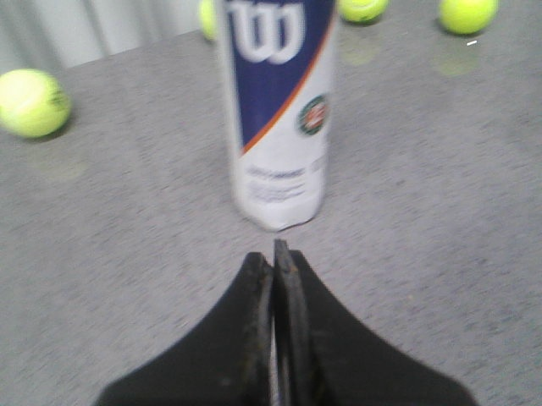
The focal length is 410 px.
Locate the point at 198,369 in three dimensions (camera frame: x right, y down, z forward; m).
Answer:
(-0.011, 0.028, 0.062)

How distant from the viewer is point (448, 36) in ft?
1.78

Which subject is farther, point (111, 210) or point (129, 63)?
point (129, 63)

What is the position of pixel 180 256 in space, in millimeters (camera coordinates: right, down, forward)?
(-71, 57, 326)

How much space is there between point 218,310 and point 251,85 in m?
0.18

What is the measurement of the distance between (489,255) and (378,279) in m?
0.09

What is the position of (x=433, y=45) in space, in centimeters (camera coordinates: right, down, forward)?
(20.4, -17.6, 52.9)

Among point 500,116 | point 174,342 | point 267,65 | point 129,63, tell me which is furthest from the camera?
point 129,63

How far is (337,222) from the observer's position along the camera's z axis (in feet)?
1.11

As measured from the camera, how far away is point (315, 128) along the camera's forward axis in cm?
27.4

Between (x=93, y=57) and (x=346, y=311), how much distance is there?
22.45 inches

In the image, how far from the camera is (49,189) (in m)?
0.39

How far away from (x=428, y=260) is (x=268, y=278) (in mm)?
235

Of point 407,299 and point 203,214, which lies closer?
point 407,299

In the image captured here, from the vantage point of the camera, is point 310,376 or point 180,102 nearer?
point 310,376

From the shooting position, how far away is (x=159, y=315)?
293 mm

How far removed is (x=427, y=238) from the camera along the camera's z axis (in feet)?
1.06

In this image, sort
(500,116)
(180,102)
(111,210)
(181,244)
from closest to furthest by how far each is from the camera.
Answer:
1. (181,244)
2. (111,210)
3. (500,116)
4. (180,102)

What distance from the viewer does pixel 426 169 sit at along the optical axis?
37.6 centimetres

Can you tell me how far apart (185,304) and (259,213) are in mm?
86

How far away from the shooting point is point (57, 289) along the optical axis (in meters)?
0.31

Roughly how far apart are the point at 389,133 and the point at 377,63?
0.13 m

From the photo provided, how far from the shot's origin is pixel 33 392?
0.26 m
